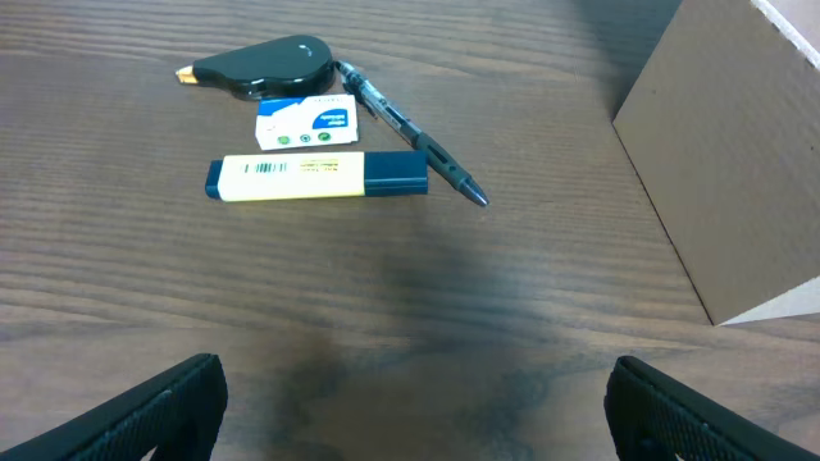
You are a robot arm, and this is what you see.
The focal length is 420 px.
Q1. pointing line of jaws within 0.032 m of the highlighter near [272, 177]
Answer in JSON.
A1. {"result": false}

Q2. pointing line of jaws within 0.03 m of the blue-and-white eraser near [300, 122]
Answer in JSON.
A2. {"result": false}

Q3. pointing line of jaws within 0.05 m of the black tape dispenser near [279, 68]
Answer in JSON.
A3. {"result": false}

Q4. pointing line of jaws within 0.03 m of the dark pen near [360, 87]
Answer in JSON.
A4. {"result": false}

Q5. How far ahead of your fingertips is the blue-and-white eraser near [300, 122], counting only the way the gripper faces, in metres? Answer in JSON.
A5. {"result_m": 0.165}

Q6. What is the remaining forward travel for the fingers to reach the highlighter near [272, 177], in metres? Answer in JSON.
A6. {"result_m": 0.134}

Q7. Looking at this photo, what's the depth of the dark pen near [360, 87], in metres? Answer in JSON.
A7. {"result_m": 0.259}

